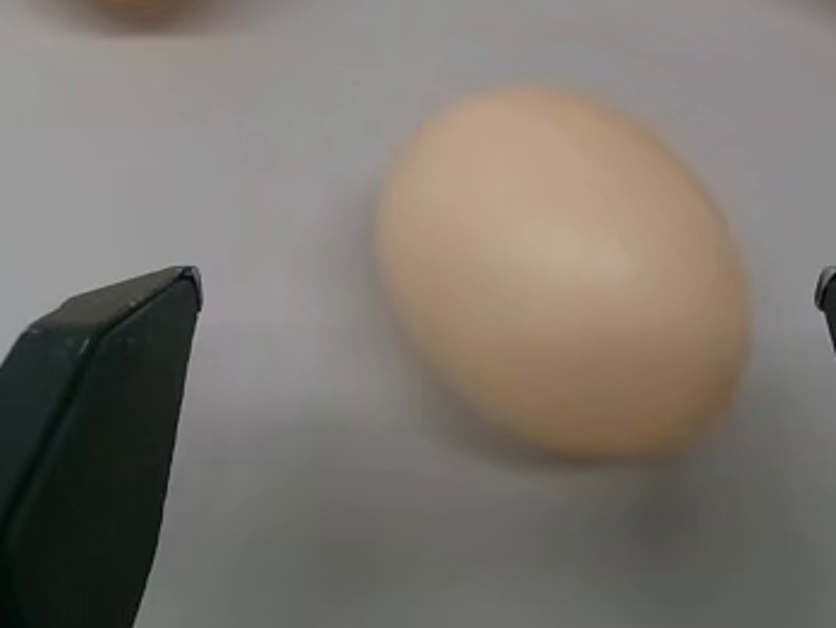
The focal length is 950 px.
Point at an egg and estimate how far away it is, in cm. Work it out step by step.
Location: (561, 274)
Endpoints: (420, 130), (712, 421)
Span in the image = √((712 - 420)² + (421 - 130)²) = 412 px
Physical span ≈ 4.7 cm
Distance = focal length · physical span / span in the image = 950 · 4.7 / 412 = 10.8 cm
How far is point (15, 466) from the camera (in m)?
0.063
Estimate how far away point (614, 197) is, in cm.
10.3
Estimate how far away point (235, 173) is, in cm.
12.8
